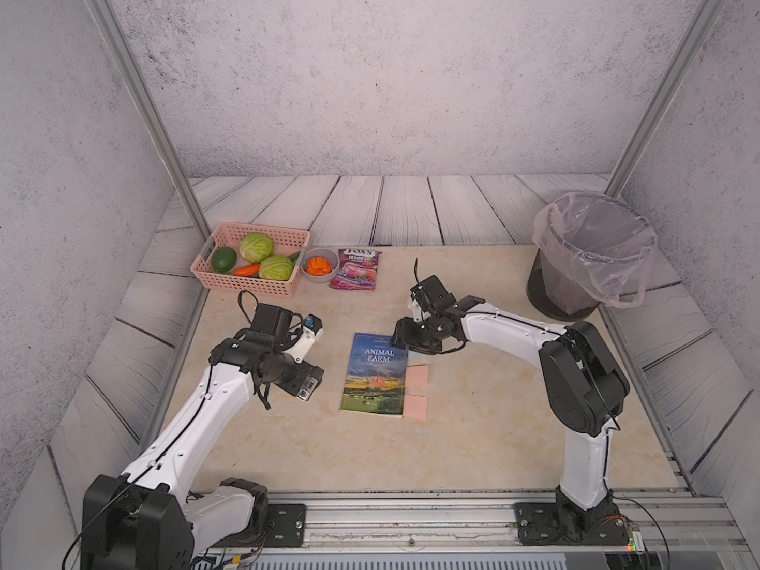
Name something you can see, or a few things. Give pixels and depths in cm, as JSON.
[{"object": "small bowl with orange food", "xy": [318, 264], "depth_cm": 110.2}, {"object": "purple snack packet", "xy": [355, 269], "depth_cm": 114.8}, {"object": "black bin with plastic bag", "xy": [595, 249], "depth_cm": 102.2}, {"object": "silver aluminium frame rail", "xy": [340, 523], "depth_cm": 75.9}, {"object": "pink plastic basket", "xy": [286, 242], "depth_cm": 121.5}, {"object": "orange carrot", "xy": [247, 270], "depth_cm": 115.0}]
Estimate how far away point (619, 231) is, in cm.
96.7
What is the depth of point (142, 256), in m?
0.912
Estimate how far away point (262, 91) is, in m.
0.907
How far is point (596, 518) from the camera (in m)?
0.642
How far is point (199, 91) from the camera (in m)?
0.906
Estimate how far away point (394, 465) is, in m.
0.821
